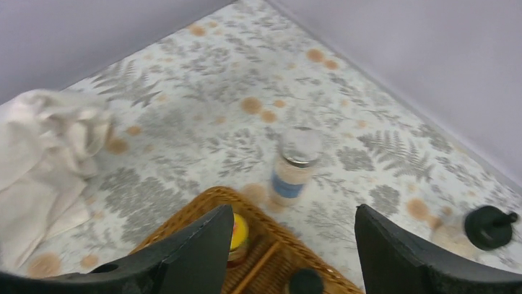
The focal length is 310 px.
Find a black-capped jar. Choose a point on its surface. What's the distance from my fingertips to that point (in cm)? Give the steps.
Where the fingertips would meet: at (292, 211), depth ≈ 14.9 cm
Black-capped jar: at (305, 287), depth ≈ 35.1 cm
Ahead = object depth - fingertip depth = 35.1 - 14.9 = 20.2 cm
Right of the fingertips ≈ 1.3 cm
Down from the fingertips ≈ 11.1 cm
Straight-line distance = √(ahead² + right² + down²) = √(20.2² + 1.3² + 11.1²) = 23.1 cm
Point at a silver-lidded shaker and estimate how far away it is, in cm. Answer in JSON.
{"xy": [295, 165], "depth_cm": 38.9}
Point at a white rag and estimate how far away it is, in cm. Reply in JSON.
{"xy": [35, 155], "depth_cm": 42.2}
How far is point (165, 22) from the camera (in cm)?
66.0
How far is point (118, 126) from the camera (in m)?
0.53
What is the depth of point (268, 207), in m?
0.51
